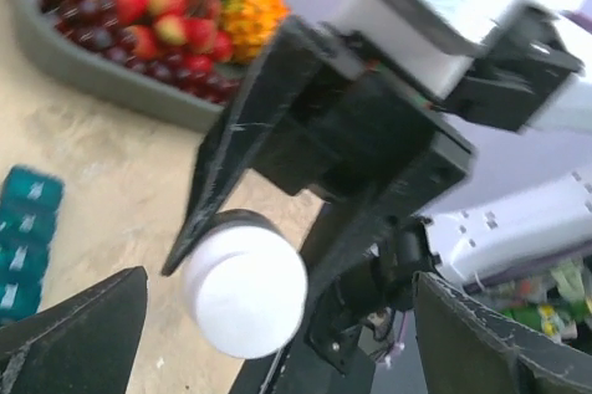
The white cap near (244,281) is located 2.7 cm from the end effector's fingertips.
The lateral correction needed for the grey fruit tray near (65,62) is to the left.
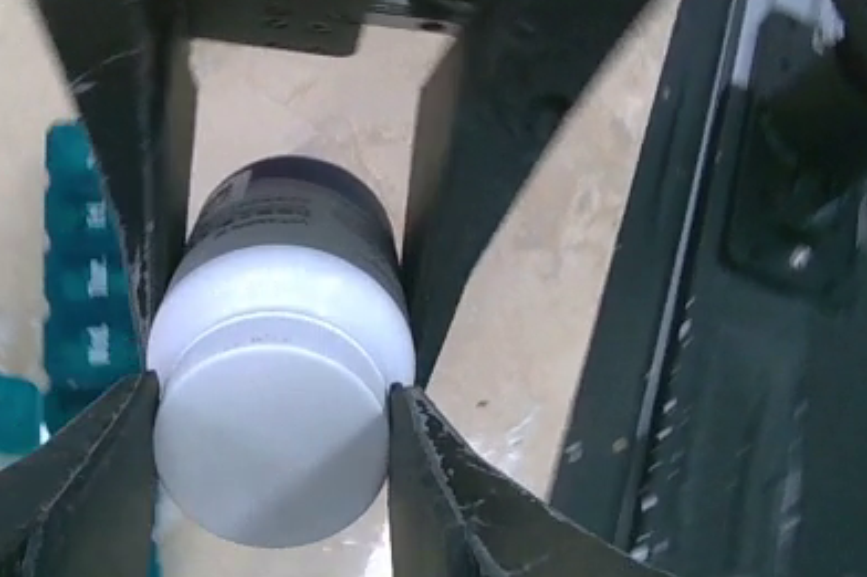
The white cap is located 1.2 cm from the end effector's fingertips.
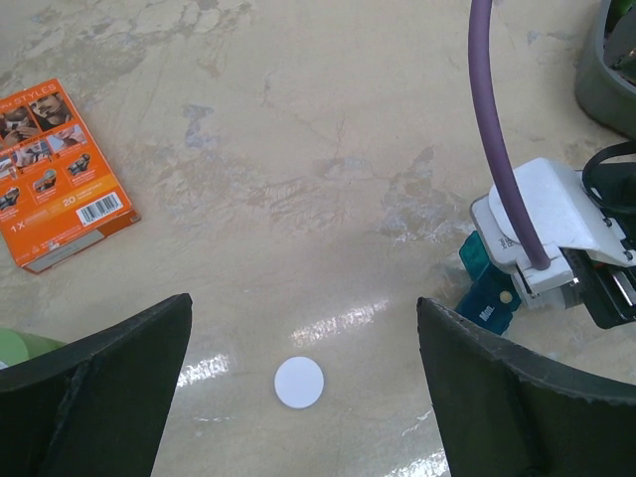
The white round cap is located 18.1 cm from the end effector's fingertips.
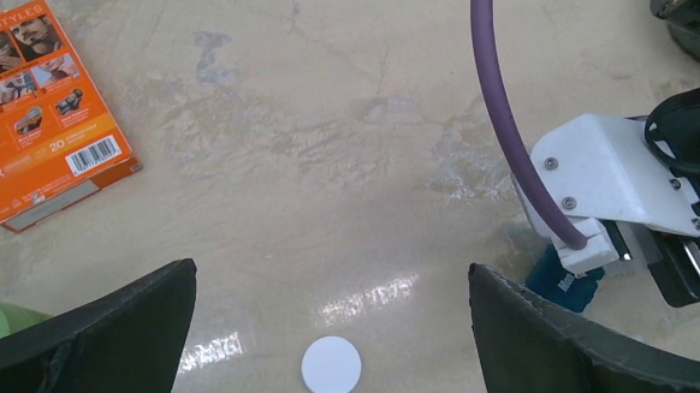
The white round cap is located 18.3 cm from the end effector's fingertips.
